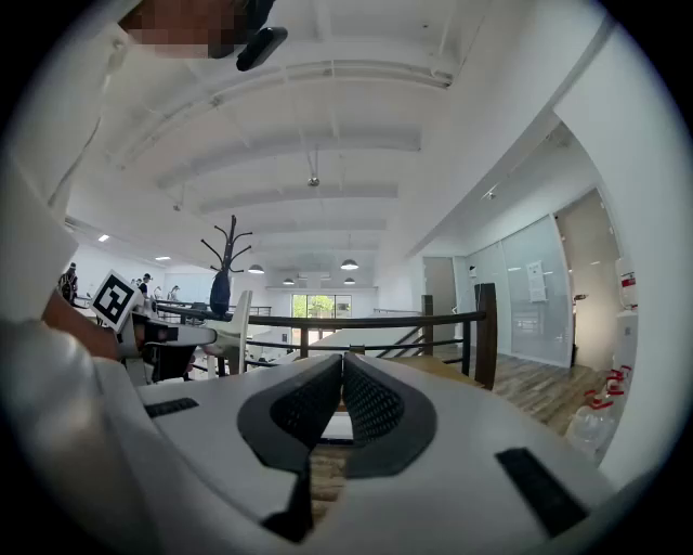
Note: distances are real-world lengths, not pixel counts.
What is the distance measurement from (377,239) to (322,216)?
2.22 meters

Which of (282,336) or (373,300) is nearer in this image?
(373,300)

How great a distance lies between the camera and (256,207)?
3.96 m

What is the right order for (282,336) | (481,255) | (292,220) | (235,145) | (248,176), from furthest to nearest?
1. (282,336)
2. (292,220)
3. (481,255)
4. (248,176)
5. (235,145)

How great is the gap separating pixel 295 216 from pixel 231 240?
12.665 ft

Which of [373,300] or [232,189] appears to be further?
[373,300]

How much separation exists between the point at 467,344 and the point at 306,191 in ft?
13.57

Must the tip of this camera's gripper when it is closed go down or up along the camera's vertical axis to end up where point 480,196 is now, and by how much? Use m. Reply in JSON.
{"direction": "up", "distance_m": 0.860}

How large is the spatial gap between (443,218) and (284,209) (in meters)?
3.96

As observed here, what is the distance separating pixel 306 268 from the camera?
21.527ft

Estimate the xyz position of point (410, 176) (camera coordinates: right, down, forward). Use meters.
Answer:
(1.239, -1.886, 2.728)

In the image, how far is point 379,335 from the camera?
104.66 inches

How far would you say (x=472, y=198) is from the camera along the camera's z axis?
1.37 metres

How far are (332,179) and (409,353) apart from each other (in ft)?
12.45

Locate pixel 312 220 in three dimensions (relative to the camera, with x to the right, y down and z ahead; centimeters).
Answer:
(-104.5, -166.7, 483.8)

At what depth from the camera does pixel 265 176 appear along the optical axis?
118.55 inches

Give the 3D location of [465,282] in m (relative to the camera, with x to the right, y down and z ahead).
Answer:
(3.108, 0.205, 3.714)

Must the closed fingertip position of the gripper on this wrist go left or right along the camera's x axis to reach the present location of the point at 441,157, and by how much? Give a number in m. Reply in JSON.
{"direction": "right", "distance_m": 1.222}

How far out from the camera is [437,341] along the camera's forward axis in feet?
4.09

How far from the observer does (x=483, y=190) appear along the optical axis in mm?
1209

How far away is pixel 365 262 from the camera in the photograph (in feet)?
23.24

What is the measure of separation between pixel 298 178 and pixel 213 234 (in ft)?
11.48

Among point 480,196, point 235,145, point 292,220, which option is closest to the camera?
point 480,196

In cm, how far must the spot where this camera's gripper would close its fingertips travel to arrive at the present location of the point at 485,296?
174.8

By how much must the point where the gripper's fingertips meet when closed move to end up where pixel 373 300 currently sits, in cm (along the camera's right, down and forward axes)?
(111.6, 103.4, 653.1)

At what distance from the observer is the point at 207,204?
3570 millimetres

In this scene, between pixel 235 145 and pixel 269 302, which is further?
pixel 269 302
